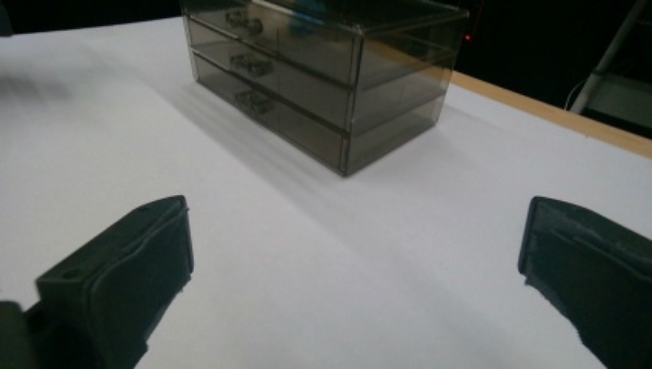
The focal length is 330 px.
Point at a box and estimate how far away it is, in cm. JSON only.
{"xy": [323, 85], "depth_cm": 23.2}
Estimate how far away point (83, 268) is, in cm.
5.5
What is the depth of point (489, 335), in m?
0.16
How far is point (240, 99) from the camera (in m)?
0.31
